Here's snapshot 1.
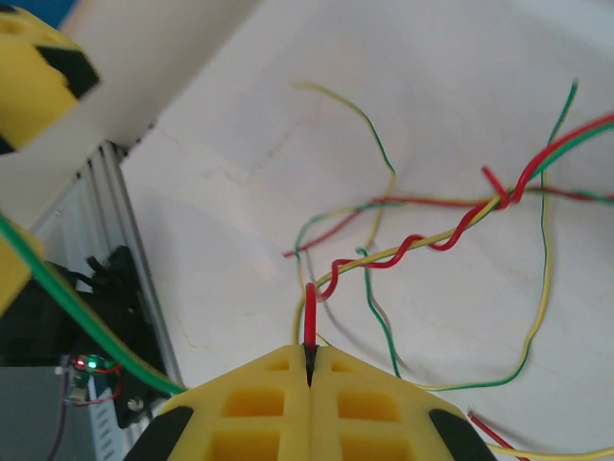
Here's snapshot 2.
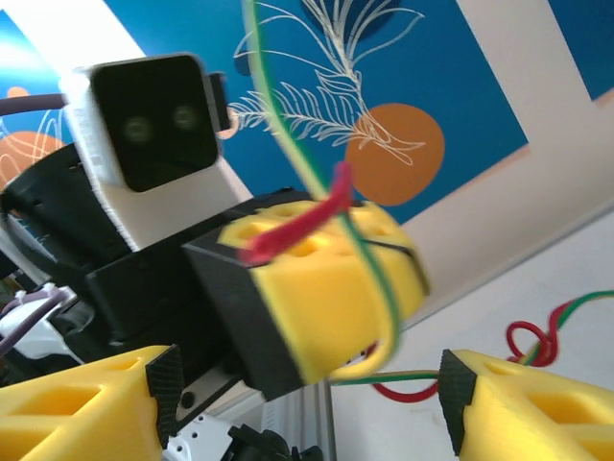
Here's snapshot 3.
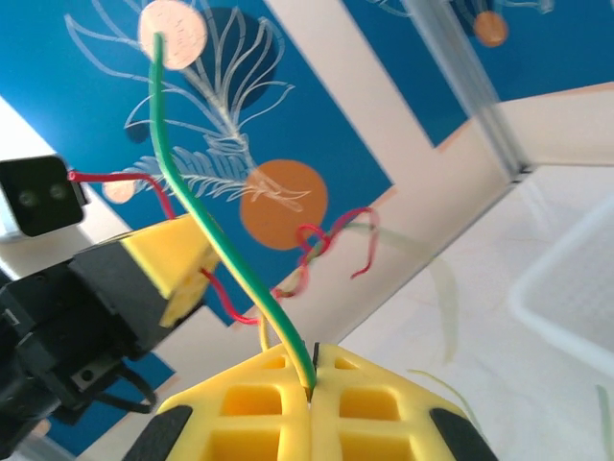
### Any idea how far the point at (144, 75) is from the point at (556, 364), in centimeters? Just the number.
66.8

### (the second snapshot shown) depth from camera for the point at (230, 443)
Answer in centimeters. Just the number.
39.1

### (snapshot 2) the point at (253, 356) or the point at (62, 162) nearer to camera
point at (253, 356)

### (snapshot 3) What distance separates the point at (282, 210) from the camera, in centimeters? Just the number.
67.6

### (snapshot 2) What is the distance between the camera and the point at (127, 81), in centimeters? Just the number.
12.0

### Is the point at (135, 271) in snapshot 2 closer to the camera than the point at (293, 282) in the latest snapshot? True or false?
true

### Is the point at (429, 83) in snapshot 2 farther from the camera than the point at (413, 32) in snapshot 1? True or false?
true

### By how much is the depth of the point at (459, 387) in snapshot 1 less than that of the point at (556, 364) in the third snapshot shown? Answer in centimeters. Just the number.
16.3

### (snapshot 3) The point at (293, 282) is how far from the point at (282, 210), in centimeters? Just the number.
13.7

